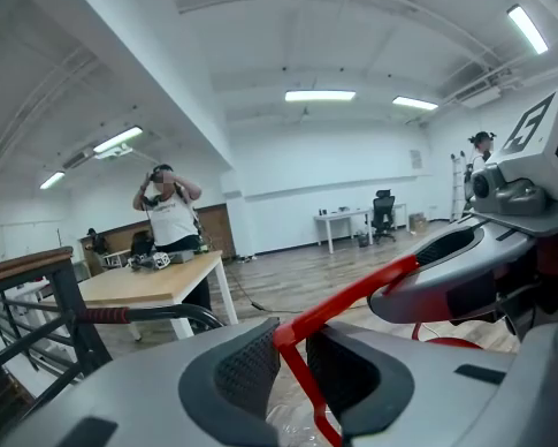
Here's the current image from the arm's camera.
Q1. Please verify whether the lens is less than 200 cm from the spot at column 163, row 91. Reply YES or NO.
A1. YES

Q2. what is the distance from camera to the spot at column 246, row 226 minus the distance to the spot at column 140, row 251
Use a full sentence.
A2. Taking the spot at column 140, row 251 as the reference, the spot at column 246, row 226 is farther away by 213 cm.

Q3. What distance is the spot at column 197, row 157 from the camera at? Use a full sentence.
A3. Seen from the camera, the spot at column 197, row 157 lies at a depth of 401 cm.

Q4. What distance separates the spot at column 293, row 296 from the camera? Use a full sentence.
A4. From where the picture was taken, the spot at column 293, row 296 is about 194 cm away.

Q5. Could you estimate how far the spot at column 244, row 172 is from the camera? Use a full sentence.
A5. Measured from the camera, the spot at column 244, row 172 is 407 cm away.

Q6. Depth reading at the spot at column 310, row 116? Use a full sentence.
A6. The spot at column 310, row 116 has a depth from the camera of 389 cm.

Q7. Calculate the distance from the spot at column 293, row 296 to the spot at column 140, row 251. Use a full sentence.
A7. The distance separating the spot at column 293, row 296 and the spot at column 140, row 251 is roughly 208 cm.

